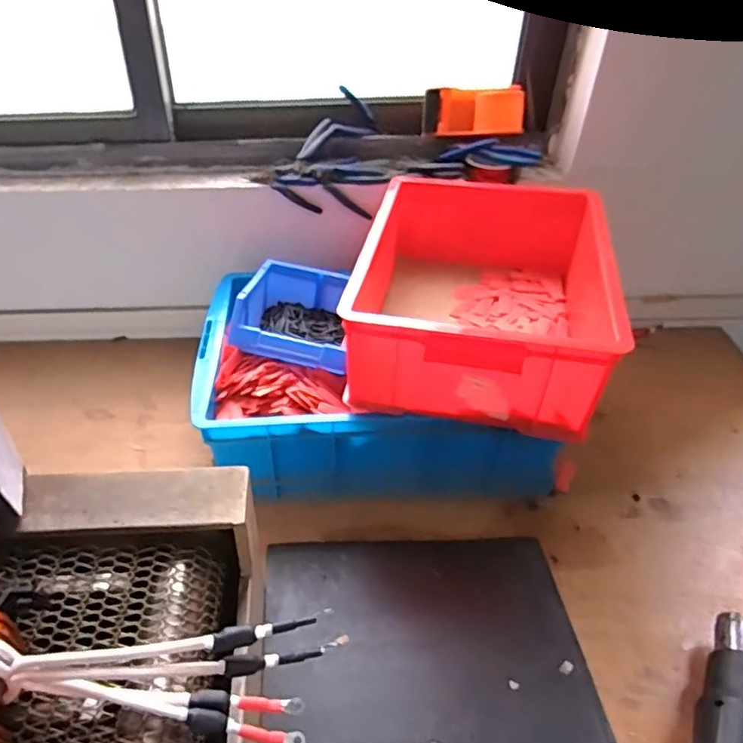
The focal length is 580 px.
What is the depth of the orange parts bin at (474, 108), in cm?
94.4
